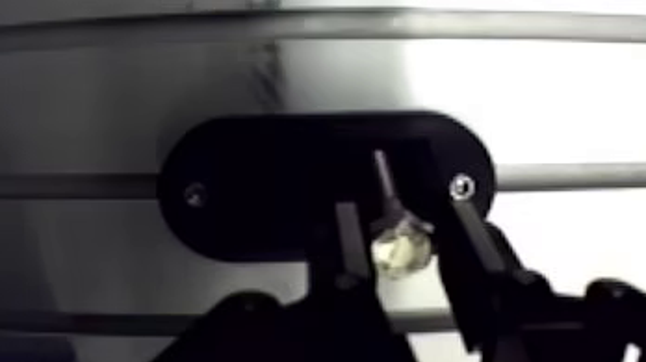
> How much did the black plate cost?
Can't tell from the photo.
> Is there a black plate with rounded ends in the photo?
Yes, there is a black plate with rounded ends.
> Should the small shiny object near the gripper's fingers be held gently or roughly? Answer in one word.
Gently
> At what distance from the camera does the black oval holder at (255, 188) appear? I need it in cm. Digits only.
21.6
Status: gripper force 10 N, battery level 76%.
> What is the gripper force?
The gripper force is 10 N.
